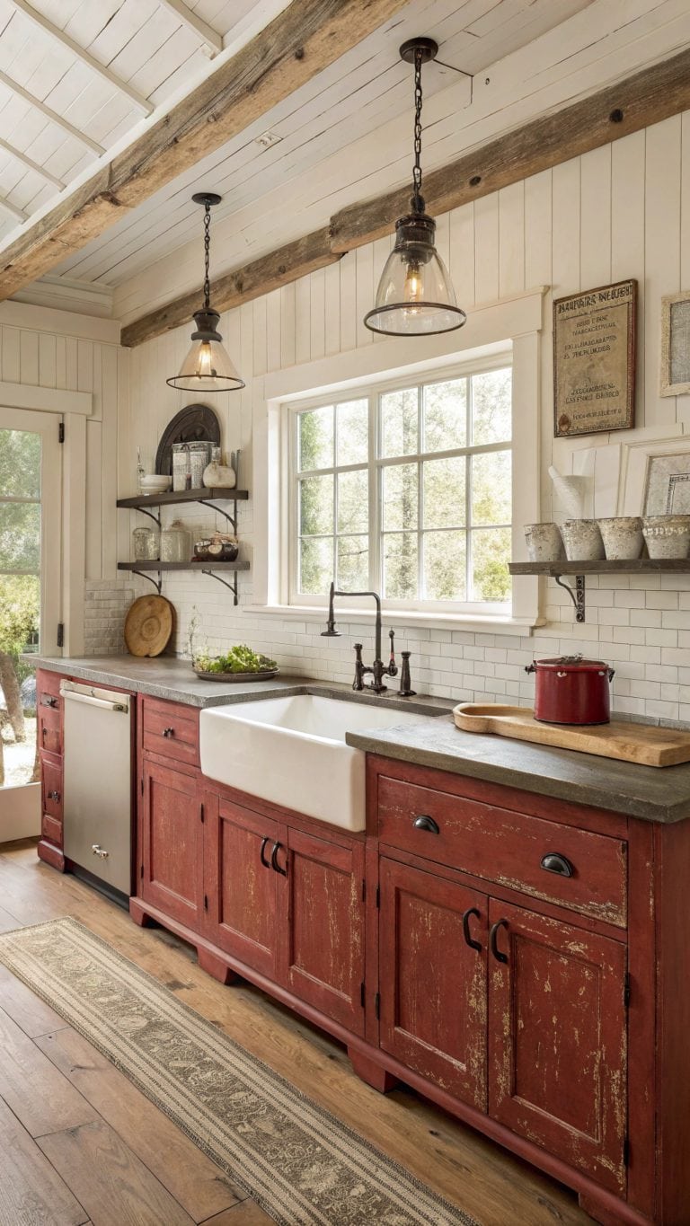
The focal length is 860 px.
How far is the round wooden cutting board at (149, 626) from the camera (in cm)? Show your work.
Endpoints: (149, 594), (149, 658)
Actual size ≈ 36.5 cm
Size in the image = 658 - 594 = 64 px
Depth = focal length × actual size / size in the image = 860 × 36.5 / 64 = 490.5 cm
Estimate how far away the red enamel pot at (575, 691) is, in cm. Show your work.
Endpoints: (526, 672), (614, 672)
Actual size ≈ 24.1 cm
Size in the image = 614 - 526 = 88 px
Depth = focal length × actual size / size in the image = 860 × 24.1 / 88 = 235.5 cm
